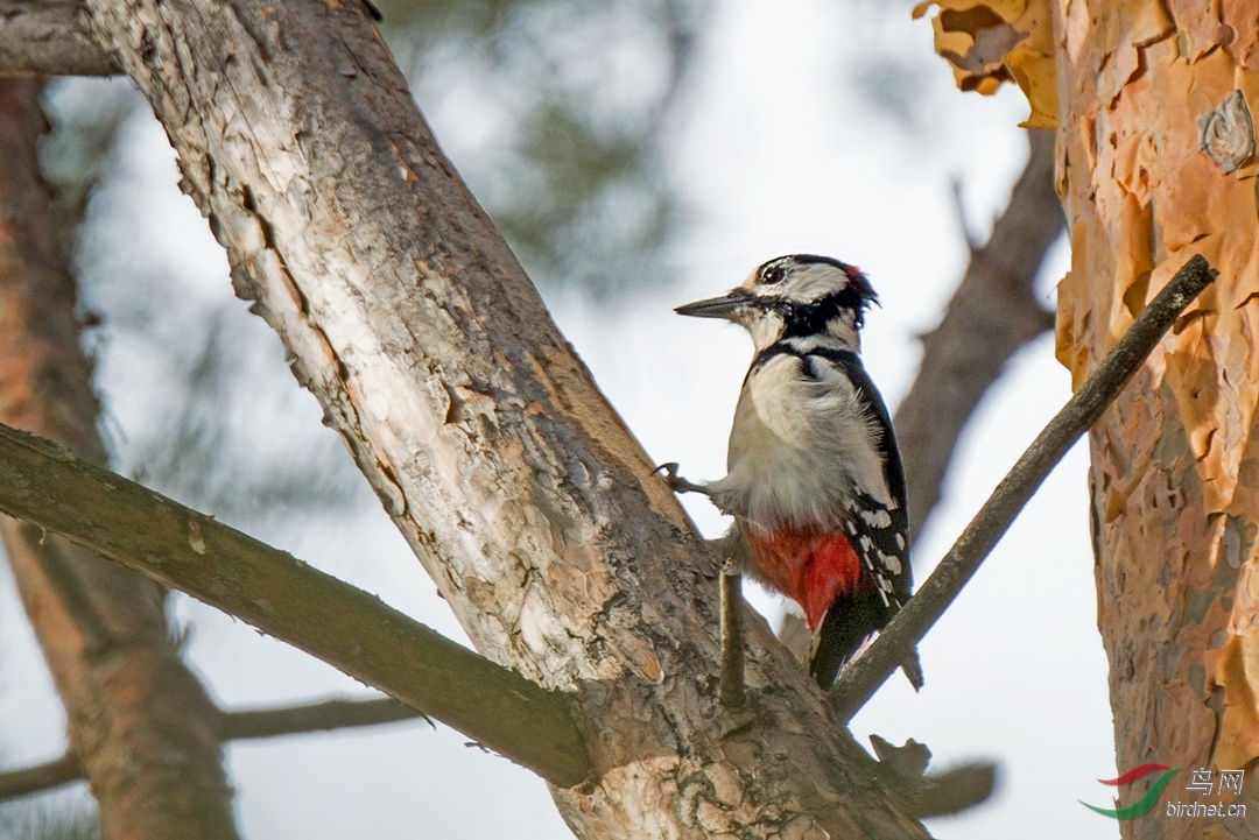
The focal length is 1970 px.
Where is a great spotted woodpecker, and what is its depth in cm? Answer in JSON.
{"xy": [814, 458], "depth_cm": 95.2}
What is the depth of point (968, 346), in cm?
114.3
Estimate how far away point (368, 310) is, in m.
0.767
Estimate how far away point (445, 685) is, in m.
0.664
